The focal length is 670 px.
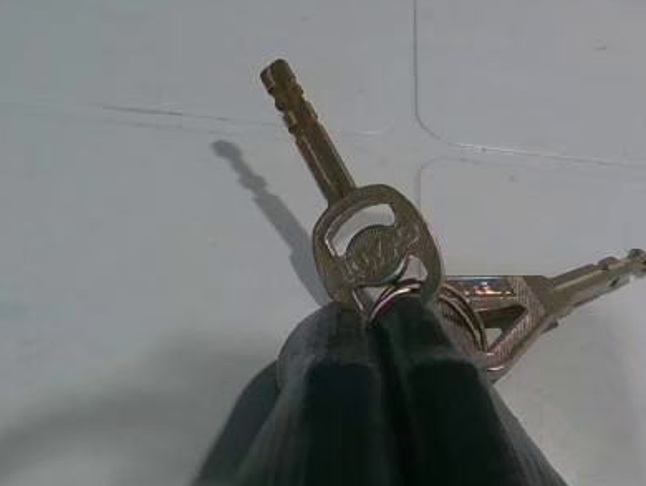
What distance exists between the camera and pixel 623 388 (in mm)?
116

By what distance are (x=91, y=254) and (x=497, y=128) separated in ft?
0.318

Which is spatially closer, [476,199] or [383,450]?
[383,450]

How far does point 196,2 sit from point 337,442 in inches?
5.45

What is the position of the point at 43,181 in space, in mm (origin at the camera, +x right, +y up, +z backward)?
(-50, 11, -121)

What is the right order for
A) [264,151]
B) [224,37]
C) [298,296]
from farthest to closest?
1. [224,37]
2. [264,151]
3. [298,296]

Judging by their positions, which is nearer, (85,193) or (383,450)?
(383,450)

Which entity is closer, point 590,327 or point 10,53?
point 590,327

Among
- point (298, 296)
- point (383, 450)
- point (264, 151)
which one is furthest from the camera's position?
point (264, 151)

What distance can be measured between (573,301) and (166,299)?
0.289ft

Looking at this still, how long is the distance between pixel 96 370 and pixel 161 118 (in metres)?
0.059

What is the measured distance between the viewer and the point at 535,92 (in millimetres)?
177

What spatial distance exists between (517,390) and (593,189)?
59 millimetres

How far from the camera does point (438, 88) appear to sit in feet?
0.546

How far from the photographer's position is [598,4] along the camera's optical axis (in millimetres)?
230

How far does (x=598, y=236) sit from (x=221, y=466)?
3.58 inches

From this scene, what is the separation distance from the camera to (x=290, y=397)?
0.233ft

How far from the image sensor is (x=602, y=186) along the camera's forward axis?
0.153m

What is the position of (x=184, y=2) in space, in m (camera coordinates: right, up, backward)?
(-0.034, 0.059, -0.169)

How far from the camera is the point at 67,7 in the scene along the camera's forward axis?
0.522 feet

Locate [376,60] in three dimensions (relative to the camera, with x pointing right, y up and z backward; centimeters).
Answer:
(1.3, 4.4, -16.9)

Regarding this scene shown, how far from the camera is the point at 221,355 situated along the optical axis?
0.104 meters

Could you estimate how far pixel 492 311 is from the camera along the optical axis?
0.138m
